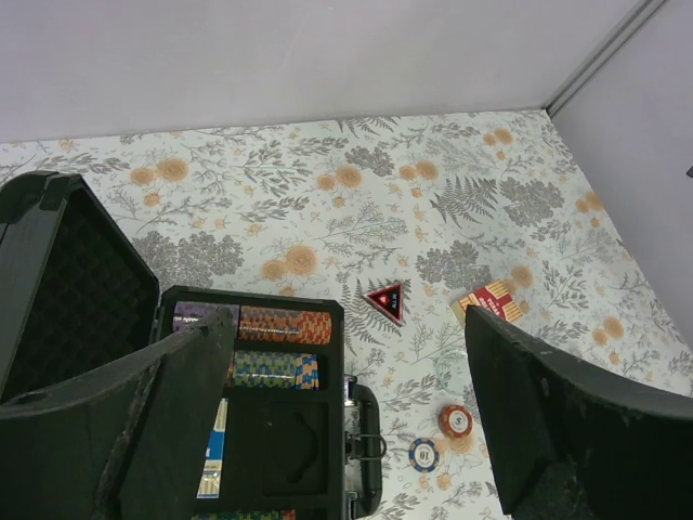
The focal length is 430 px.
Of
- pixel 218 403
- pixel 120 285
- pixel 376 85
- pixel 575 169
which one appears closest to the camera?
pixel 218 403

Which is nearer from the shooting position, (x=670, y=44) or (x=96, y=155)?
(x=96, y=155)

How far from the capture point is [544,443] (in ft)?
0.288

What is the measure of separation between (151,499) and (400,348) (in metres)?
0.506

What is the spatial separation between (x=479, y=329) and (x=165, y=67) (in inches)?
21.44

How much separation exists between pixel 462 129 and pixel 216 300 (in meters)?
0.572

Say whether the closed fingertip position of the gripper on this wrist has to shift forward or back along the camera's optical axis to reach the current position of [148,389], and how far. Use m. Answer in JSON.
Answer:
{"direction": "back", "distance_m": 0.062}

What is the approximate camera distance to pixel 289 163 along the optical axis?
65.5 centimetres

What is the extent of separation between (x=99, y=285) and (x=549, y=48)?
804 mm

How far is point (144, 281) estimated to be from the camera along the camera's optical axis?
43.5cm

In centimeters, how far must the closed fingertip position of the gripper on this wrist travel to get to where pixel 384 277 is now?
47.1

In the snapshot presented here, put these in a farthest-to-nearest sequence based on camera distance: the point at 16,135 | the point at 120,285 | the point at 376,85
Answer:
the point at 376,85 > the point at 16,135 > the point at 120,285

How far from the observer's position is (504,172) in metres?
0.787

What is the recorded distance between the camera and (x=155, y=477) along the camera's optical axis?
9.1cm

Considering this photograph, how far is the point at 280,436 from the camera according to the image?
448 millimetres

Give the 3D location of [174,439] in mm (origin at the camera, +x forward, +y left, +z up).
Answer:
(100, 42, -42)

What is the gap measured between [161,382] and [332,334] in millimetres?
415

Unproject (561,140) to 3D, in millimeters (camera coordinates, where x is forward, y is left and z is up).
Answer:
(883, -437, 253)

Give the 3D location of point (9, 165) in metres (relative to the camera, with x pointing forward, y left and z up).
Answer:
(0.527, 0.432, 0.121)

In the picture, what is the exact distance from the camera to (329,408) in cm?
46.4

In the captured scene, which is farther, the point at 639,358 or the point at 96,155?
the point at 639,358

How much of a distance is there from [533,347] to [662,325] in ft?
2.689

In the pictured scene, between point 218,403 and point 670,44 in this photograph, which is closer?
point 218,403

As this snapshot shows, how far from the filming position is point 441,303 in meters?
0.628

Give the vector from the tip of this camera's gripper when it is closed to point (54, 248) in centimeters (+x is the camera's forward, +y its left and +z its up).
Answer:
(13.5, 20.0, 2.8)

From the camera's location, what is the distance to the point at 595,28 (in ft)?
2.466

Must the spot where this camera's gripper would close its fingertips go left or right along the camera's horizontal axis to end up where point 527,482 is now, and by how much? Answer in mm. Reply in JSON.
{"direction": "right", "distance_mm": 42}
